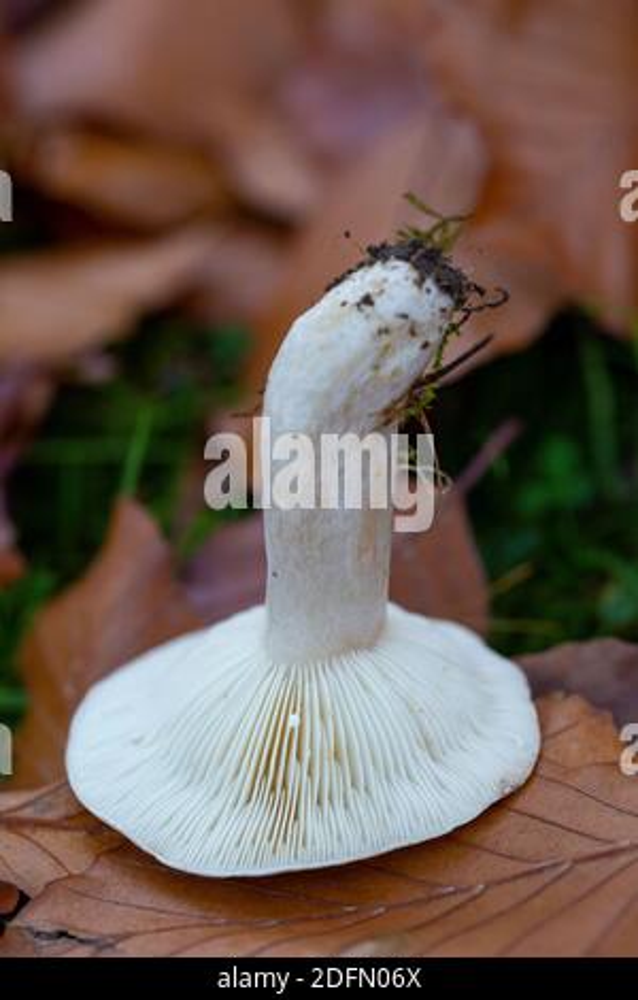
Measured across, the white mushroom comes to 49 millimetres.
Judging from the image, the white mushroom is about 78 millimetres long.
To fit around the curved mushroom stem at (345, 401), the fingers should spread 13 millimetres.
